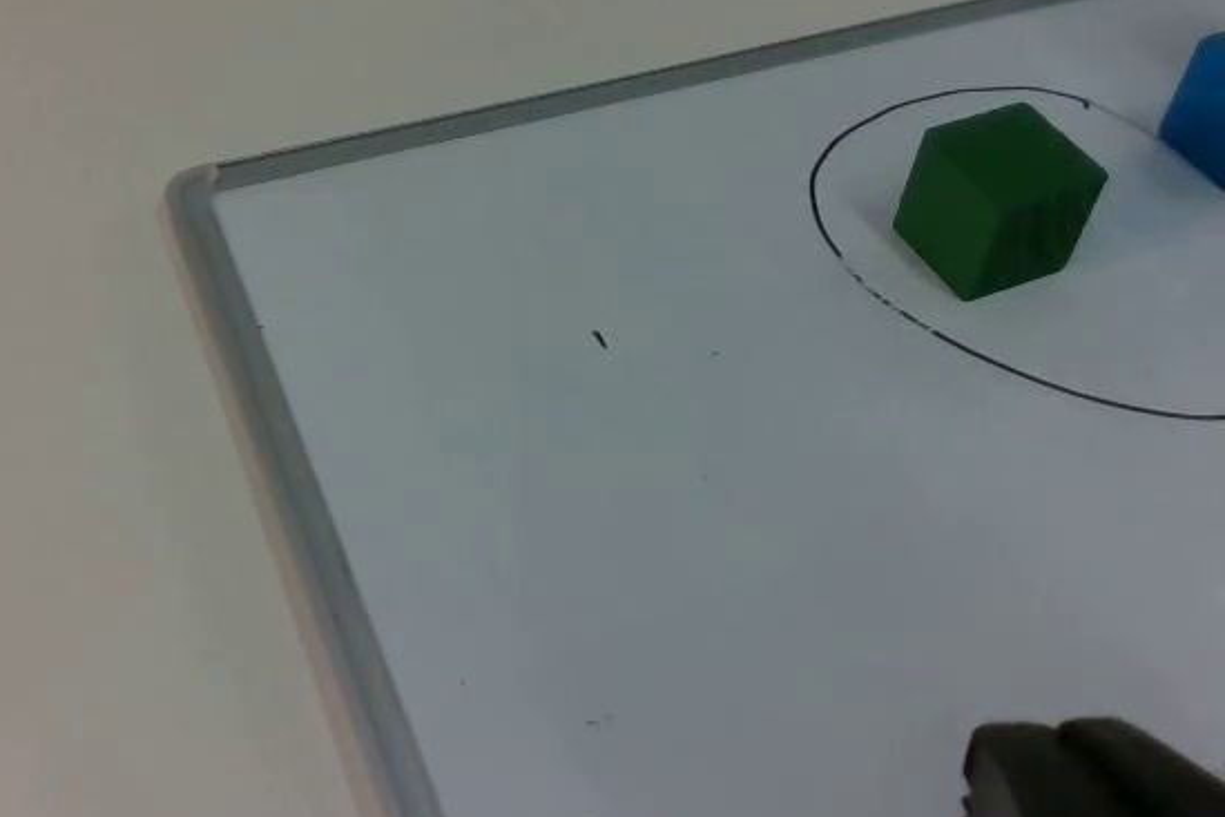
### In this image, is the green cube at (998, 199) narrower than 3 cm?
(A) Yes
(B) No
(B)

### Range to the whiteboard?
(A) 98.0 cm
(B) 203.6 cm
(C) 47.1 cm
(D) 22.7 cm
(C)

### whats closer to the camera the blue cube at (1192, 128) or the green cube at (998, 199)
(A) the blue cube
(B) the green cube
(B)

